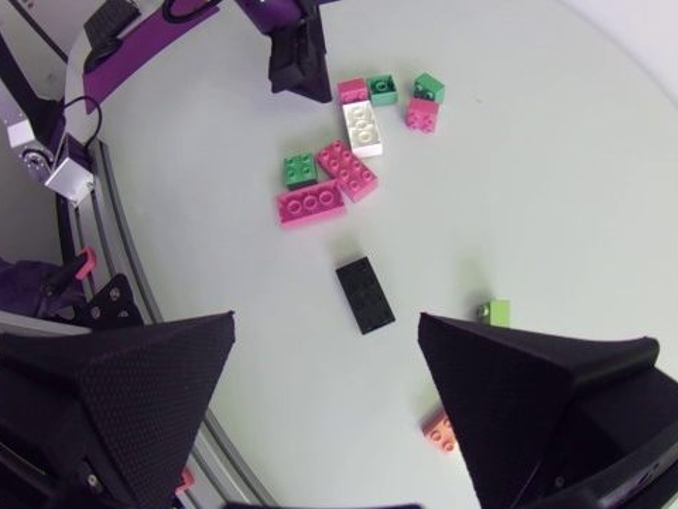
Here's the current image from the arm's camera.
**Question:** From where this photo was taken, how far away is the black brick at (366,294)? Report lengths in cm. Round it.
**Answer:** About 28 cm

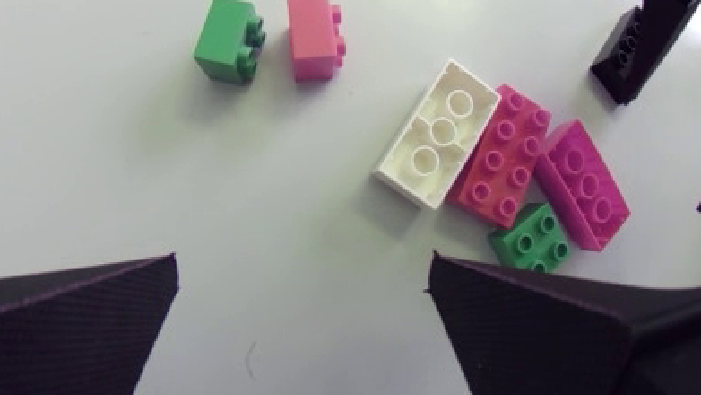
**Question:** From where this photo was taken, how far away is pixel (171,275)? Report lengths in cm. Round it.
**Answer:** About 10 cm

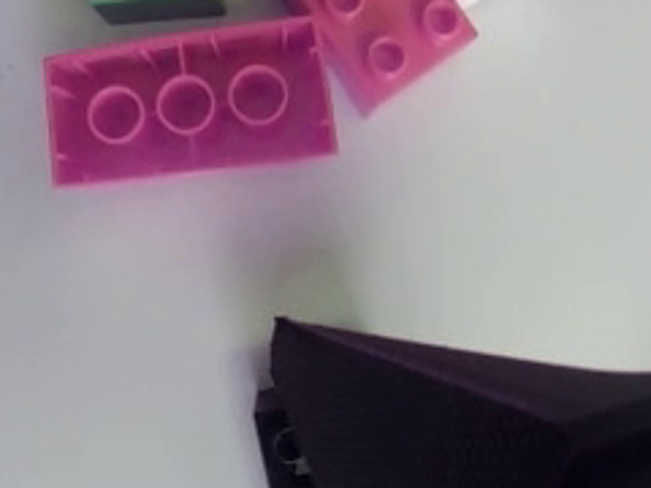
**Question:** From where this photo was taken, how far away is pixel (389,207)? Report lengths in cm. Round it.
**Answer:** About 15 cm

